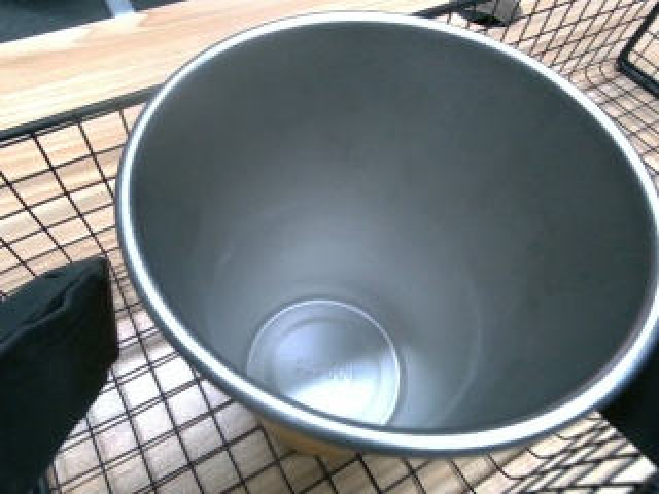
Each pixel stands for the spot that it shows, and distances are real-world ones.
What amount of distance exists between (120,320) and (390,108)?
0.128 m

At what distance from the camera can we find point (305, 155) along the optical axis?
117 mm

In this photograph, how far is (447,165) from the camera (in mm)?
113

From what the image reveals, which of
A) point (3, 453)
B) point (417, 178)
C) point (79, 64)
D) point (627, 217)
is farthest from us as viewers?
point (79, 64)

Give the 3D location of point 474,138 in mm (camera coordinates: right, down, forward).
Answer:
(33, -25, 105)

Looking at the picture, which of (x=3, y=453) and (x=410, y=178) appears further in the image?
(x=410, y=178)

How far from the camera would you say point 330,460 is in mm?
152

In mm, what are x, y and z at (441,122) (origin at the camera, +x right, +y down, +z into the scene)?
(26, -29, 107)

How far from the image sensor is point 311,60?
0.320 feet

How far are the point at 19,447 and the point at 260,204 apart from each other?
0.256ft

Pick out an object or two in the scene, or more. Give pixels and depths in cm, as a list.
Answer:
- cup (388,225): 13.5 cm

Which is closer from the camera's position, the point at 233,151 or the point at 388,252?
the point at 233,151

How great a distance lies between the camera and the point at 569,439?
6.55 inches

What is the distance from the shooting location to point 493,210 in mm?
109

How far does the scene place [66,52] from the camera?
0.246 meters

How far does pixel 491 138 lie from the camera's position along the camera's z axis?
10.2 centimetres

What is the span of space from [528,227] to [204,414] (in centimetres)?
12.0
